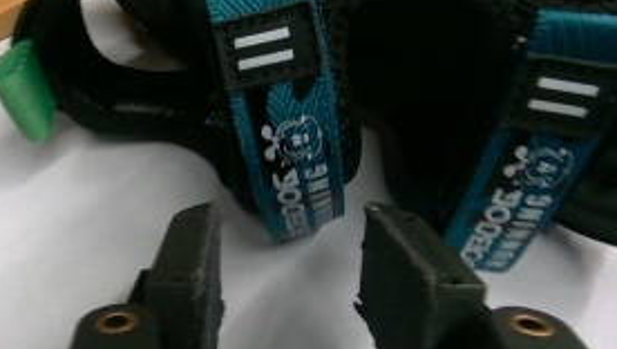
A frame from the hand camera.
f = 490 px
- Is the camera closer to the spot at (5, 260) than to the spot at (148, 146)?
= yes
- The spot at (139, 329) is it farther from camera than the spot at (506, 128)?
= no
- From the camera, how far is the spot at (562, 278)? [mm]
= 148
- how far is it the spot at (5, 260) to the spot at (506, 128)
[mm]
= 129
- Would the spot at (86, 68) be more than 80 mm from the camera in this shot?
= yes
